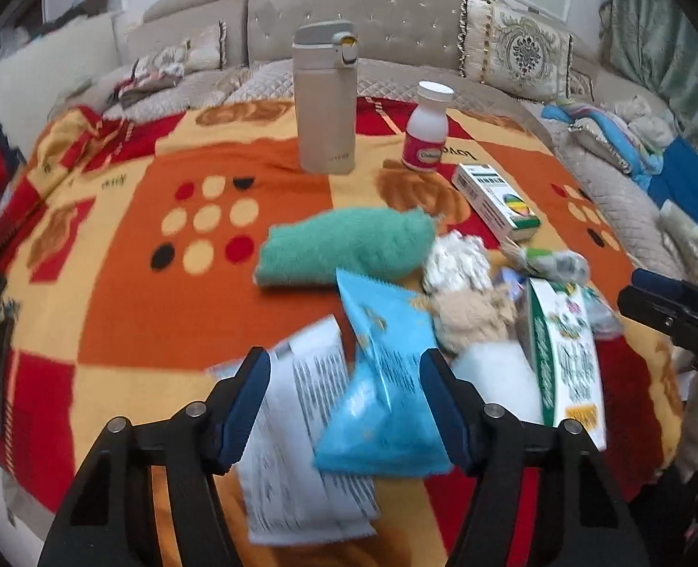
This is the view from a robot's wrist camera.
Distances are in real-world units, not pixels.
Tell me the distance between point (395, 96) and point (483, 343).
102.4 centimeters
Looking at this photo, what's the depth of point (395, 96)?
88.2 centimeters
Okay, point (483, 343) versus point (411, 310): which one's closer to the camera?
point (483, 343)
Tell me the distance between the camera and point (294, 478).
12.4 centimeters
